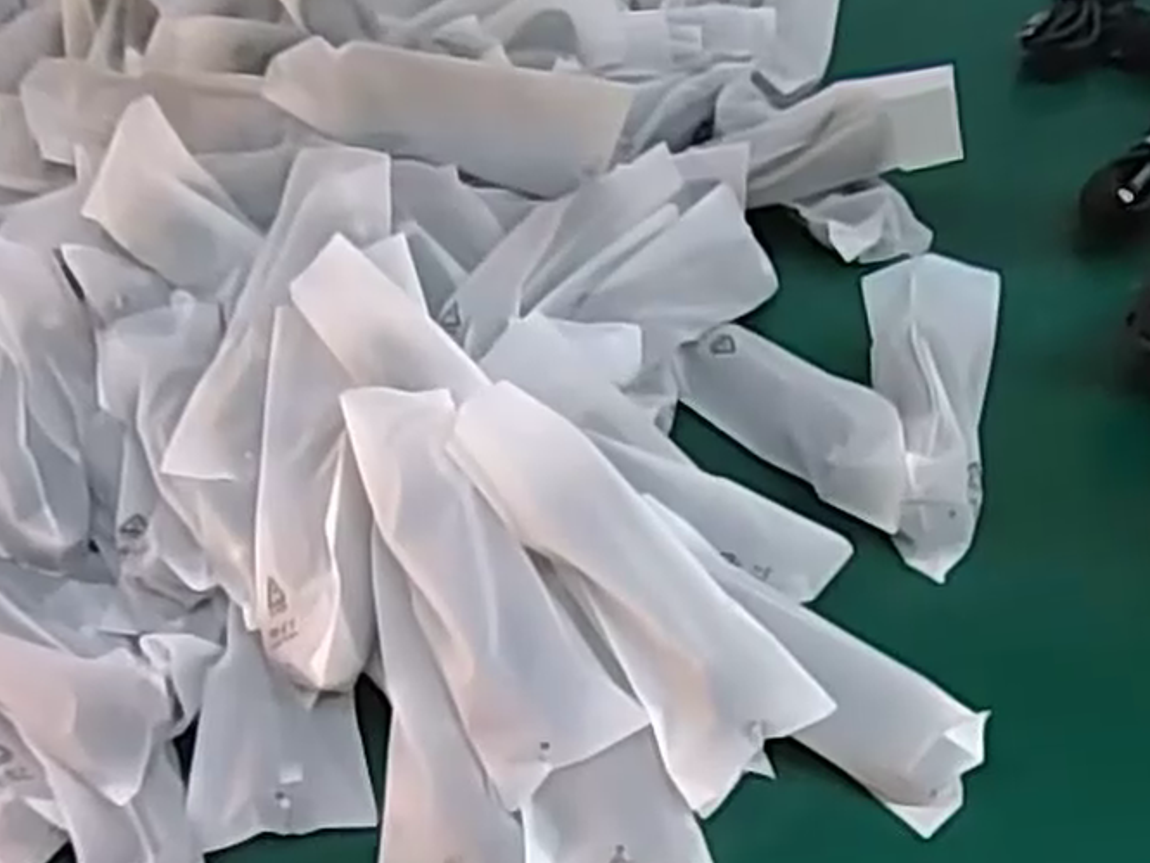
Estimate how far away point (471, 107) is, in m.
0.560
